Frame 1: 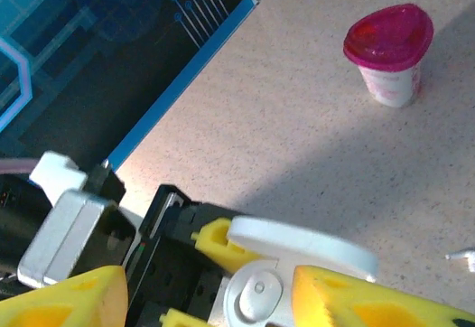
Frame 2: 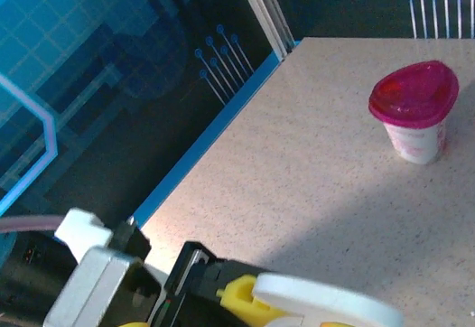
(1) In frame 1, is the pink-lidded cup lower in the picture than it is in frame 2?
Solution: no
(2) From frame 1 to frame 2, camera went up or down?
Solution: up
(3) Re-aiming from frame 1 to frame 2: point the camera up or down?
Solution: up
